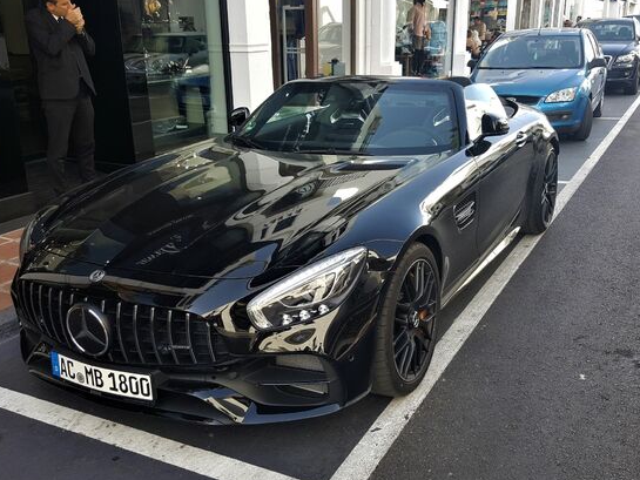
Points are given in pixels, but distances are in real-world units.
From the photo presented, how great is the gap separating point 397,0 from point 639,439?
491 inches

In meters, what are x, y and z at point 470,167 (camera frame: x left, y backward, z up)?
(-0.88, -3.80, 0.42)

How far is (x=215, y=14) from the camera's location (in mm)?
8763

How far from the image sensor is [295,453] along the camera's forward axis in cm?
274

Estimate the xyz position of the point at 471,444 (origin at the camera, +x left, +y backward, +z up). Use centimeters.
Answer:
(-65, -279, -87)

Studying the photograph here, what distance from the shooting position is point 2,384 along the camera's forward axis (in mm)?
3435

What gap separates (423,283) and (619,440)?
43.0 inches

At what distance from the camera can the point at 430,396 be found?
10.4 ft

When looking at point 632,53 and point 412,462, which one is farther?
point 632,53

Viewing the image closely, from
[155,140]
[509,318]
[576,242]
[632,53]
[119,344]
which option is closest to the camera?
[119,344]

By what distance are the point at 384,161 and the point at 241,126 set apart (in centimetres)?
137

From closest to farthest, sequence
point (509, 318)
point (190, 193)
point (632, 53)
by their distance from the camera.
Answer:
point (190, 193) → point (509, 318) → point (632, 53)

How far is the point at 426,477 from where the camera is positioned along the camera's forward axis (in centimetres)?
259

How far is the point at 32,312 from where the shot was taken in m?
2.95

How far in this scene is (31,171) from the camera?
7857mm

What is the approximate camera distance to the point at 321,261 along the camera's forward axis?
2.63 m

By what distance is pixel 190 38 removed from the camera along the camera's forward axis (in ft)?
28.3

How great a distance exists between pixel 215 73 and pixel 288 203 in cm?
633

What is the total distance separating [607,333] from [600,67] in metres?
7.62

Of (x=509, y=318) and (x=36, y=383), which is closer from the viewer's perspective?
(x=36, y=383)

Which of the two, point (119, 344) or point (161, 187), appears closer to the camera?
point (119, 344)

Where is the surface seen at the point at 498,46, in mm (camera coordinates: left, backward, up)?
(-2869, -10465, 3114)

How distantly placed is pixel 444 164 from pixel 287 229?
3.95ft
